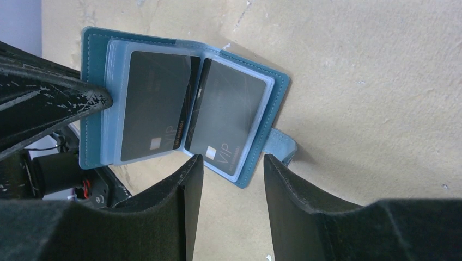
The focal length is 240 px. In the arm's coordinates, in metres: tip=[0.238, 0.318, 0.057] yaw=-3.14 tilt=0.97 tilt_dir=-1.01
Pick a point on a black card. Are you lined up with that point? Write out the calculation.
Black card: pixel (162, 74)
Where the gripper would land if it went straight down: (268, 148)
Error right in the image ≈ -0.056 m
Error up in the image ≈ 0.055 m
Image right, in the arm's axes = (cos(yaw), sin(yaw)) = (cos(-3.14), sin(-3.14)) = (-1.000, -0.002)
Image up, in the arm's axes = (-sin(yaw), cos(yaw)) = (0.002, -1.000)
Move = error right × image right + error up × image up = -0.056 × (-1.000, -0.002) + 0.055 × (0.002, -1.000) = (0.056, -0.055) m
Target = tip + move = (0.238, 0.318) + (0.056, -0.055) = (0.294, 0.263) m
Length of the move = √(0.056² + (-0.055)²) = 0.078 m
Lined up (within 0.02 m)? 0.078 ≥ 0.02, so no
